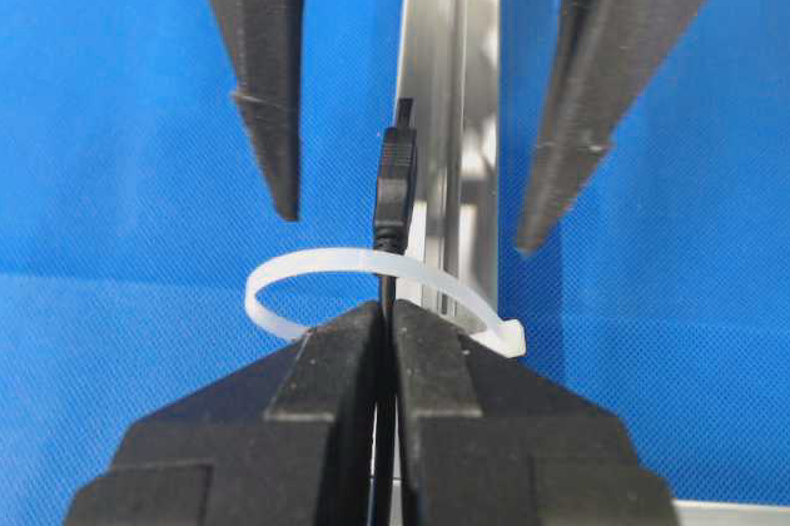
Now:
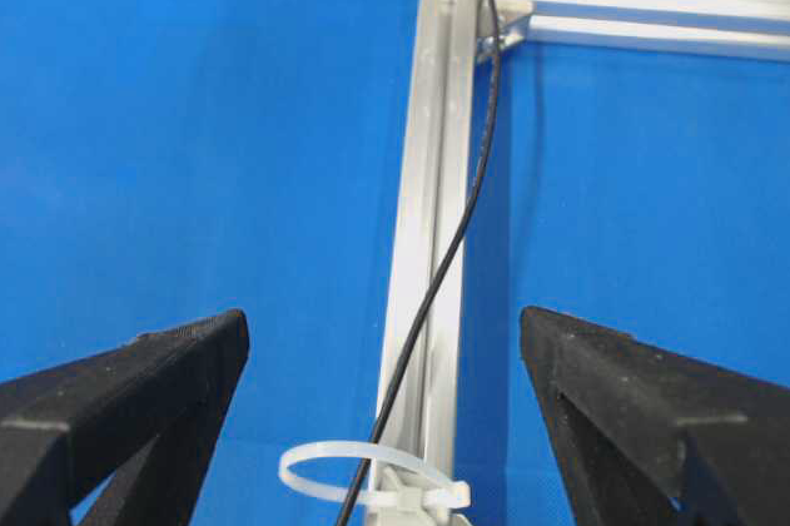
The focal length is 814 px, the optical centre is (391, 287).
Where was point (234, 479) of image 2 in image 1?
[195, 335]
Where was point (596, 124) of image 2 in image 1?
out of view
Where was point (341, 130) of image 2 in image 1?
out of view
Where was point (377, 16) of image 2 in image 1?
out of view
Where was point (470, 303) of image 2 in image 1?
[506, 103]
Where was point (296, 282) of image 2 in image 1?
hidden
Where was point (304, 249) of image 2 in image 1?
hidden
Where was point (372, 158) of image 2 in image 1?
out of view
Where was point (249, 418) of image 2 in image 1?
[214, 257]
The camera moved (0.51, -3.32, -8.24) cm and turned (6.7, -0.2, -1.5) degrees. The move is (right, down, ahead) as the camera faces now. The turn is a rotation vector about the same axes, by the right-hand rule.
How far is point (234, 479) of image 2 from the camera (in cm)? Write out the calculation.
Match in image 1: (195, 335)
Lens distortion: small
Corrected for the turn = (195, 335) rotated by (-6.7, 0.2, 1.5) degrees = (193, 426)
Shift in y = 426 - 479 = -53 px
Pixels from centre = 426 - 287 = 139 px
Depth = (focal length · move down - pixels from centre · move ahead) / shift = (814 · (-3.32) - 139 · (-8.24)) / (-53) = (-2702.48 - (-1145.36)) / (-53) = -1557.12 / (-53) = 29.4 cm
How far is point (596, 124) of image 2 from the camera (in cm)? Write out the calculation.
Match in image 1: out of view, so can't triangulate
Estimated depth ≈ 39.4 cm
